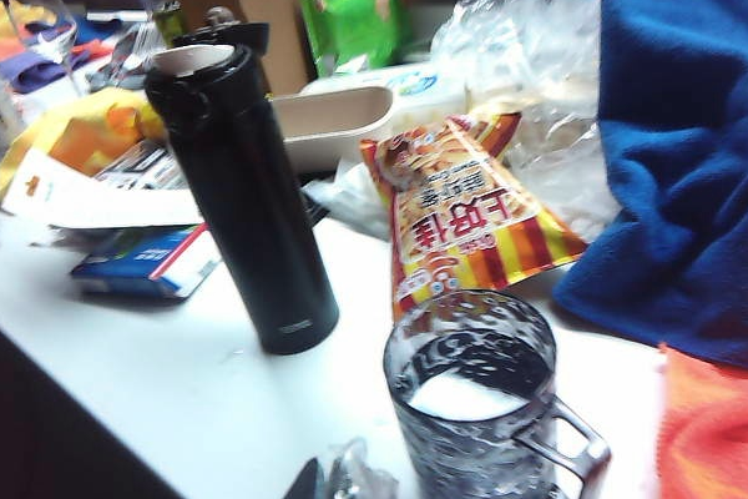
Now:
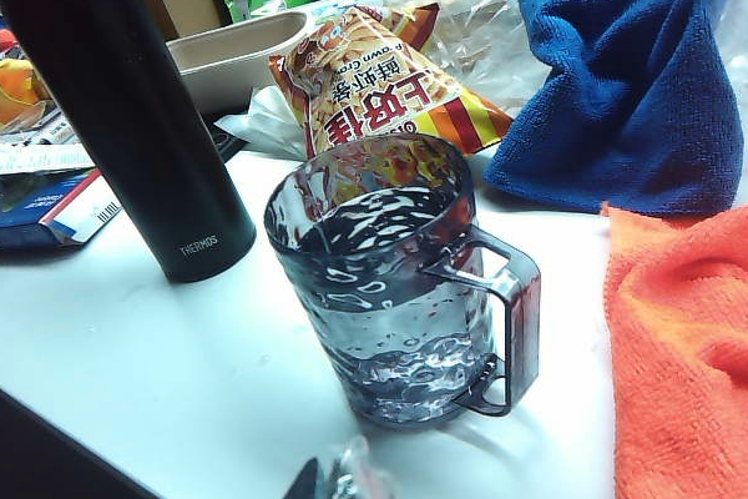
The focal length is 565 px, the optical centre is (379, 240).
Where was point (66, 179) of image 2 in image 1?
[171, 232]
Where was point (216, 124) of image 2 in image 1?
[304, 189]
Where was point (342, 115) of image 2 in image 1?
[428, 220]
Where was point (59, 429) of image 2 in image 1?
[172, 484]
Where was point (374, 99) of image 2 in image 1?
[459, 209]
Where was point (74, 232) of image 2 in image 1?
[178, 288]
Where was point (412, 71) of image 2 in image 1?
[495, 187]
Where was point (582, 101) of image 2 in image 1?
[651, 247]
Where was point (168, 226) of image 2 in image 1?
[272, 309]
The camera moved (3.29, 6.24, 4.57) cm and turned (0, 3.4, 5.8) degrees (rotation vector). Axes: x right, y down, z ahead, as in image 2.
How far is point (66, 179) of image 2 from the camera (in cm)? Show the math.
Match in image 1: (171, 232)
Lens distortion: small
Without the rotation = (171, 232) rotated by (0, -3.4, -5.8) degrees = (132, 255)
Parallax in y = 255 - 179 = 76 px
Pixels from centre = 255 - 240 = 15 px
Depth = (focal length * move down - pixels from centre * move ahead) / parallax = (565 * 6.24 - 15 * 4.57) / 76 = (3525.6 - 68.55) / 76 = 3457.05 / 76 = 45.5 cm
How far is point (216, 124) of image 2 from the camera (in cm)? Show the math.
Match in image 1: (304, 189)
Lens distortion: small
Without the rotation = (304, 189) rotated by (0, -3.4, -5.8) degrees = (265, 198)
Parallax in y = 198 - 124 = 74 px
Pixels from centre = 198 - 240 = -42 px
Depth = (focal length * move down - pixels from centre * move ahead) / parallax = (565 * 6.24 - (-42) * 4.57) / 74 = (3525.6 - (-191.94)) / 74 = 3717.54 / 74 = 50.2 cm
